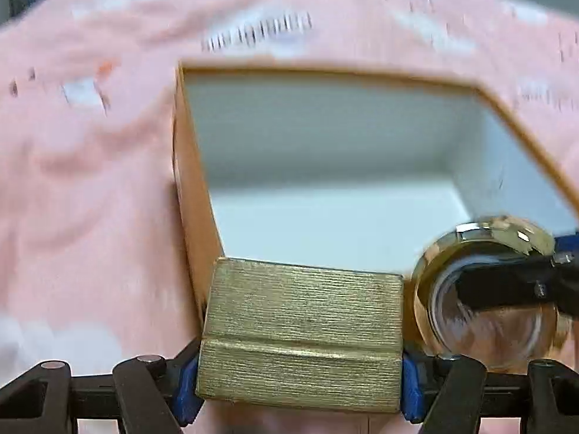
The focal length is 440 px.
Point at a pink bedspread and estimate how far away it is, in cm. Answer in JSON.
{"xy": [4, 219], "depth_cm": 26.4}
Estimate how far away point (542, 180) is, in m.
0.335
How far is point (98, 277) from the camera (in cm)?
26.8
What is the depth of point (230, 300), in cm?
12.1
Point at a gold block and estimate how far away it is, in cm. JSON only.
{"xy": [289, 336], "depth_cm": 11.7}
